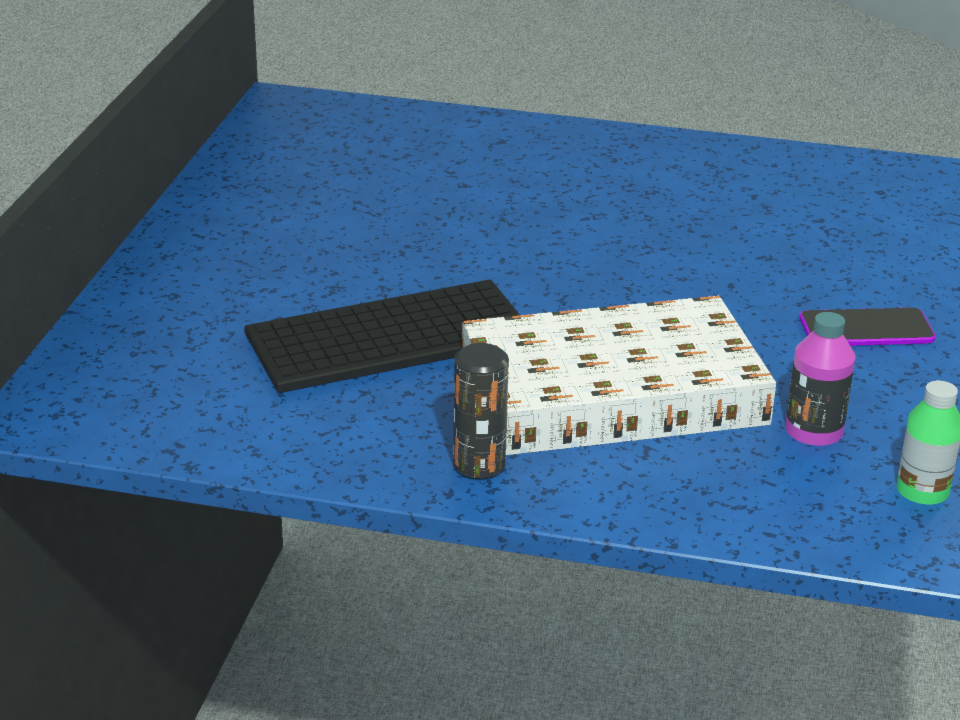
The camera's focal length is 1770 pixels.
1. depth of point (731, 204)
approximately 7.5 feet
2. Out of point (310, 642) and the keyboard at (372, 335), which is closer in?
the keyboard at (372, 335)
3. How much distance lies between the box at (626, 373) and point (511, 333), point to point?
approximately 0.5 feet
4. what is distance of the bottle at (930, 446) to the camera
approximately 5.6 feet
